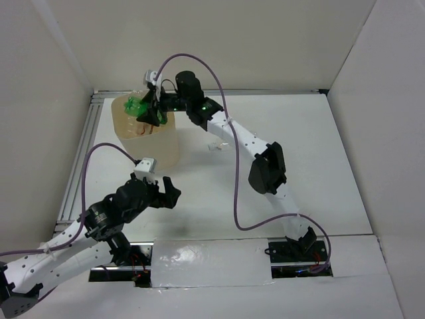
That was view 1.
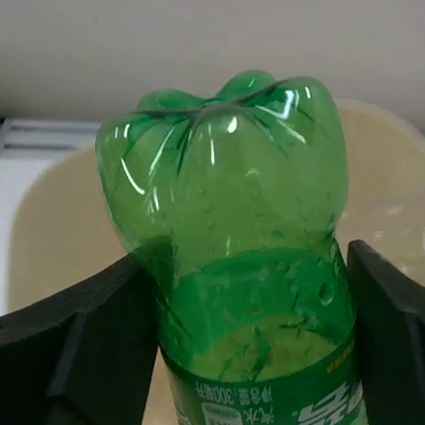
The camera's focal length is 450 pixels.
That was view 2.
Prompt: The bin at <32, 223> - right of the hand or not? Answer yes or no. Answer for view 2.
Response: No

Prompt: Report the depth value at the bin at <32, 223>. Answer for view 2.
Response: About 19.2 centimeters

